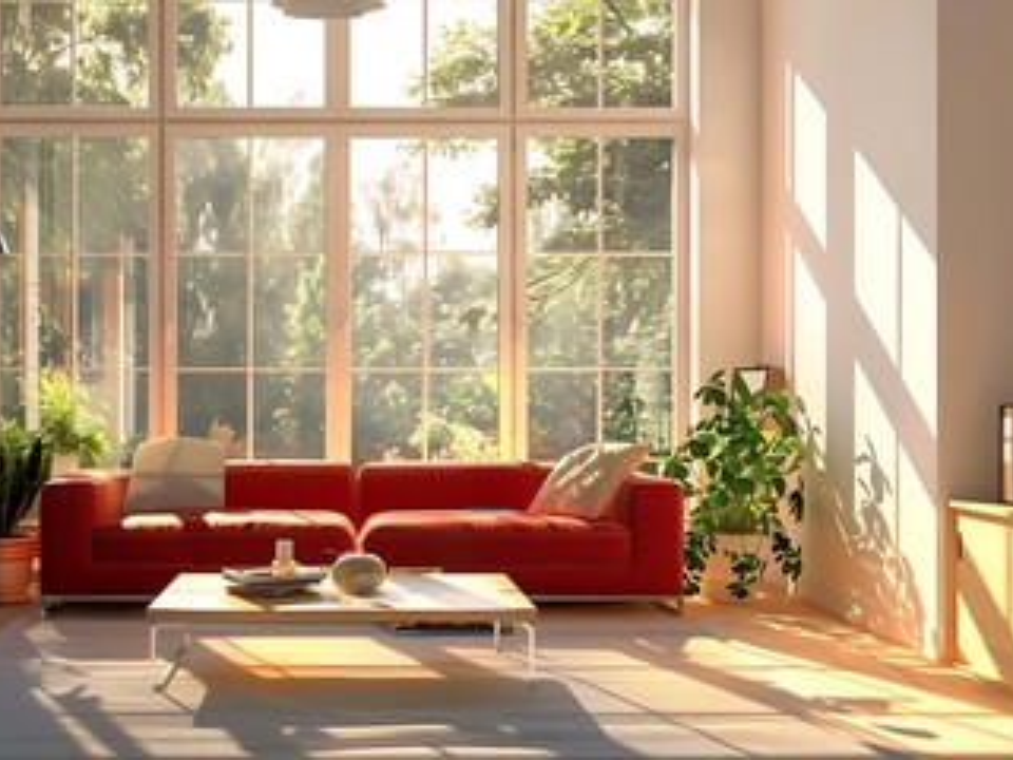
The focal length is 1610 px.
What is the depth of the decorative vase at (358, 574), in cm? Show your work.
Endpoints: (330, 574), (387, 574)
True size ≈ 18.5 cm
Size in the image = 387 - 330 = 57 px
Distance = focal length · true size / size in the image = 1610 · 18.5 / 57 = 522.5 cm
